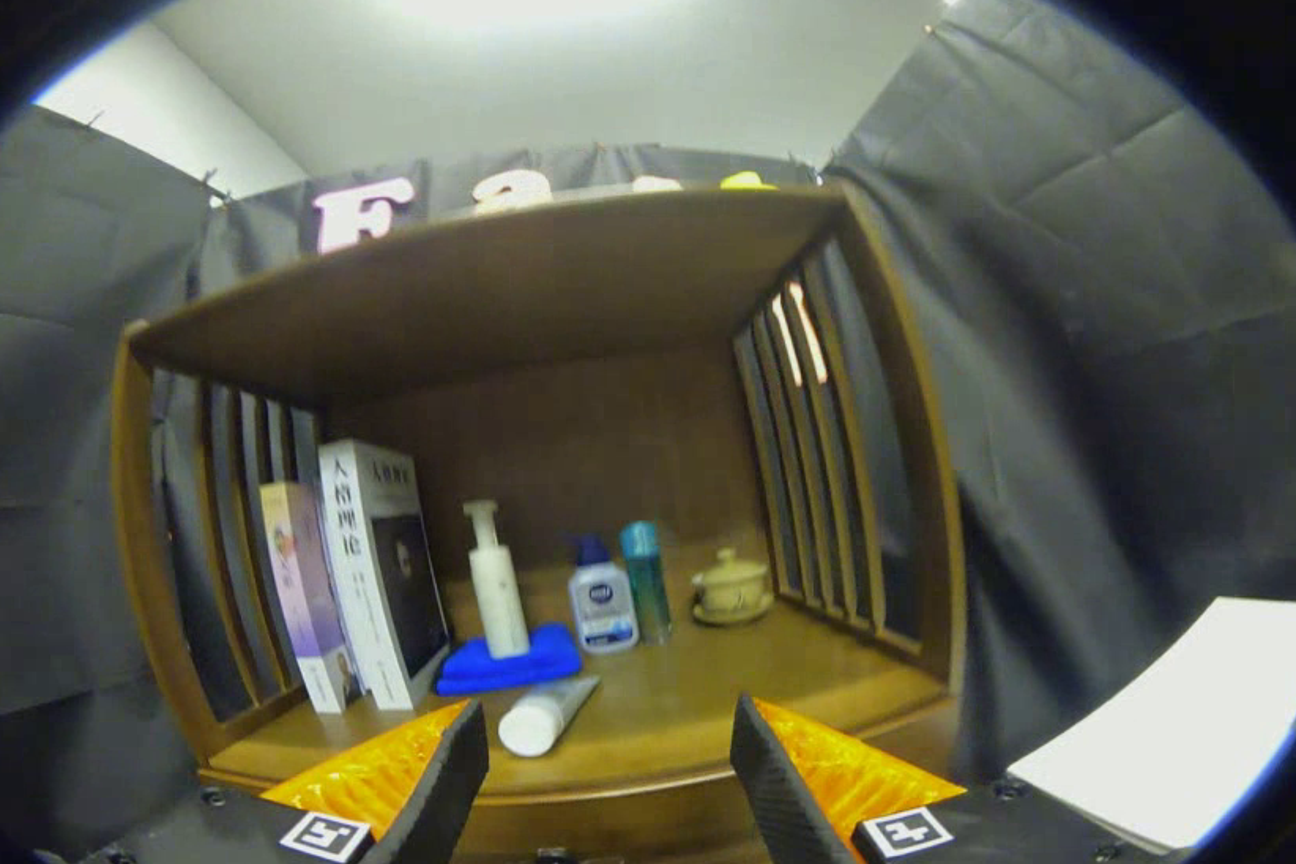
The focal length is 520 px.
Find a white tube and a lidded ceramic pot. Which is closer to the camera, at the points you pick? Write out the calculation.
White tube: at (546, 718), depth ≈ 30.0 cm
Lidded ceramic pot: at (730, 590), depth ≈ 50.6 cm
Comparison: 30.0 < 50.6
Closer: white tube
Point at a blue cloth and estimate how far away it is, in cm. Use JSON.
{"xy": [491, 674], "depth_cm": 43.1}
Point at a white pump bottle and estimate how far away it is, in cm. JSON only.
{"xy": [499, 585], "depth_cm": 49.3}
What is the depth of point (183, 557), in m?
0.684
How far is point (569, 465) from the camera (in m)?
0.602
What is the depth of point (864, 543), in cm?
36.2
